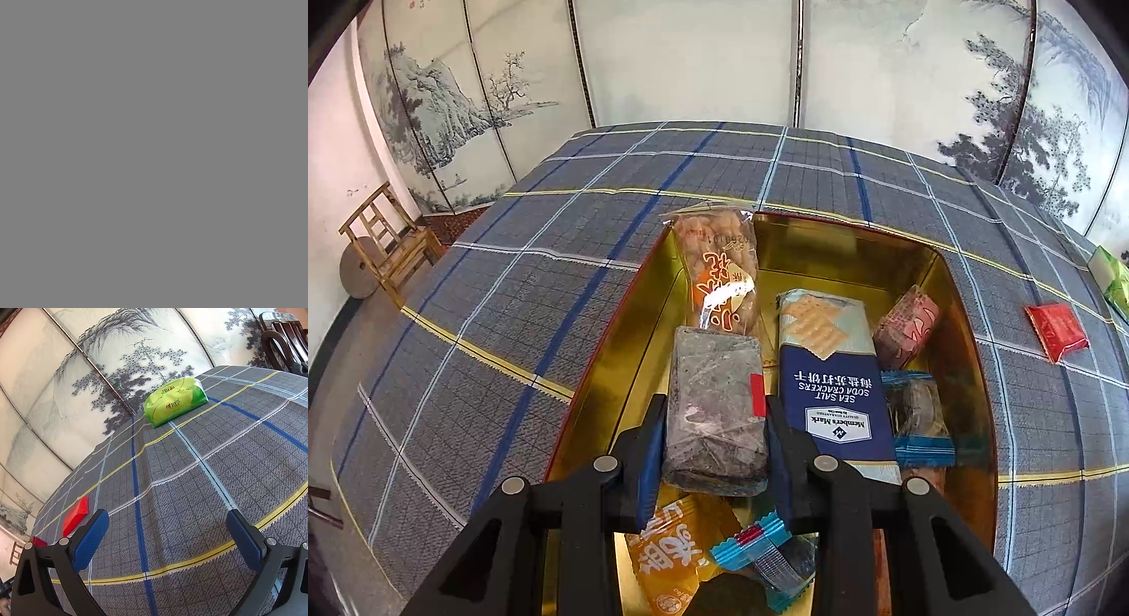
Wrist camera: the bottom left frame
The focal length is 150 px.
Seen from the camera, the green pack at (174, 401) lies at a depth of 10.9 in.
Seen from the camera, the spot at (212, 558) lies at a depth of 3.6 in.
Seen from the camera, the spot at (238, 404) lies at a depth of 8.1 in.
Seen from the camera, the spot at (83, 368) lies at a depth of 19.8 in.
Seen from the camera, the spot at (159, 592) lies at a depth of 3.6 in.
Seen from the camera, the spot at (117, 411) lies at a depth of 25.6 in.
